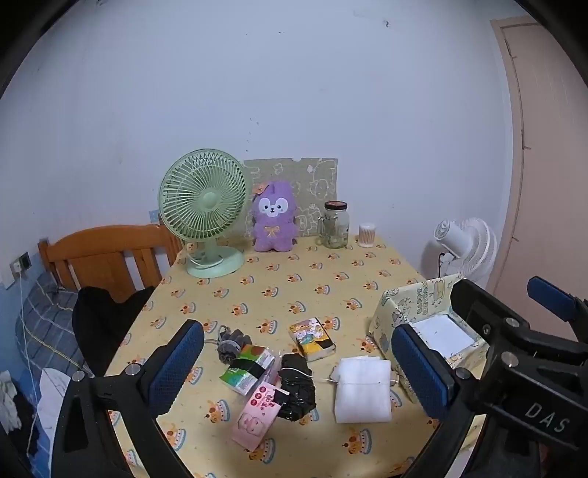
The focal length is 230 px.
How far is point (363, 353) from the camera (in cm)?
33.9
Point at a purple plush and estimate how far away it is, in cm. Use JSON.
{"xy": [274, 206], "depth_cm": 67.6}
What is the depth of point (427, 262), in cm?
94.4
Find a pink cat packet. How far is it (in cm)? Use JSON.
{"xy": [258, 415], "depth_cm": 22.4}
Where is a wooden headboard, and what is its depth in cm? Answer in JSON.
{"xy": [115, 239], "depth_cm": 67.8}
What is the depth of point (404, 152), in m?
0.72
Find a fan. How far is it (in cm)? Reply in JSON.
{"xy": [205, 191], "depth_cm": 43.9}
